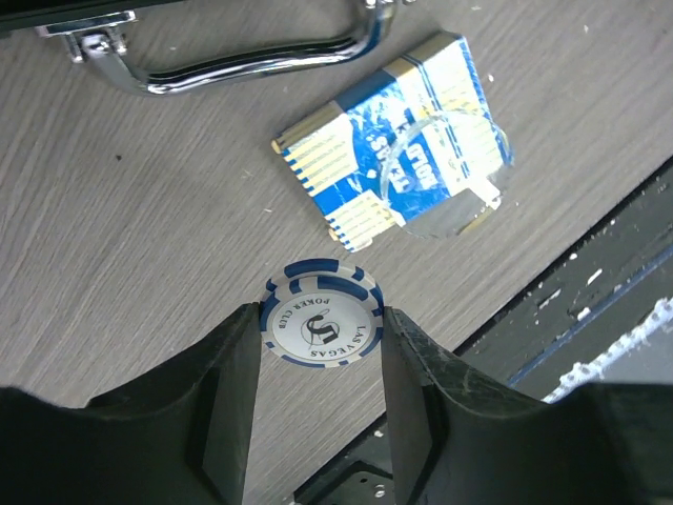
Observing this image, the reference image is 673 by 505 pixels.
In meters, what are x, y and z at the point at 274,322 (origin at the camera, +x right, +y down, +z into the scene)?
(-0.019, 0.022, 0.142)

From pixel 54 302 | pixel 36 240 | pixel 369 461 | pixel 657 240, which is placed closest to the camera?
pixel 36 240

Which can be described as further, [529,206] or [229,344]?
[529,206]

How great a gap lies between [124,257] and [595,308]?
0.318 metres

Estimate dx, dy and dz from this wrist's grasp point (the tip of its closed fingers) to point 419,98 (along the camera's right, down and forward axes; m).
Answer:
(0.042, -0.085, 0.048)

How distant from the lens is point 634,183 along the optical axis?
0.278 m

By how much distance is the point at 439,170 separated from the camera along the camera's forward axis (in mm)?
213

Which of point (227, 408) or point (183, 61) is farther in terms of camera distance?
point (183, 61)

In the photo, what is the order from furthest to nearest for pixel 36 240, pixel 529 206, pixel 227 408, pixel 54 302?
pixel 529 206
pixel 54 302
pixel 36 240
pixel 227 408

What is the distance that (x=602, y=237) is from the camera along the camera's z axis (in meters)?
0.296

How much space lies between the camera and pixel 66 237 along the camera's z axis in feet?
0.718

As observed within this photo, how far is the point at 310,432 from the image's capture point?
344 millimetres

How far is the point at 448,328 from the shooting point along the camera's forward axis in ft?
1.028

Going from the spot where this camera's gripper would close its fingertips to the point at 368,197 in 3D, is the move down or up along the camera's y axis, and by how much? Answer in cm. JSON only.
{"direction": "up", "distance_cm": 4.5}

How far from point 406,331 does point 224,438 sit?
0.166ft

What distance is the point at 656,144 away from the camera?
266mm

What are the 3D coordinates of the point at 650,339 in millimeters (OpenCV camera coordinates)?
(250, 69, 364)

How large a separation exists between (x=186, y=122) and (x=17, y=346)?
163 millimetres

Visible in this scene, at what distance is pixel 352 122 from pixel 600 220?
19.4 cm

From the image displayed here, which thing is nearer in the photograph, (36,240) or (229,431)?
(229,431)

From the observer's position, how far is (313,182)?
0.679ft

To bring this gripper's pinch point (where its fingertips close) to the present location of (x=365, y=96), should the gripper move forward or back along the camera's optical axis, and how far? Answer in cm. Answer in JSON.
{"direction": "forward", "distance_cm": 4.6}

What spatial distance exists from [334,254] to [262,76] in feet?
0.343

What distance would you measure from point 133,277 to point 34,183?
0.065 meters

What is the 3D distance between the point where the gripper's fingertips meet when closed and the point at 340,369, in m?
0.175

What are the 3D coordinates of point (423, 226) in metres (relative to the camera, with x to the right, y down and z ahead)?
(0.043, -0.013, 0.227)

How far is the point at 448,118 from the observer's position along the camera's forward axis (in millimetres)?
201
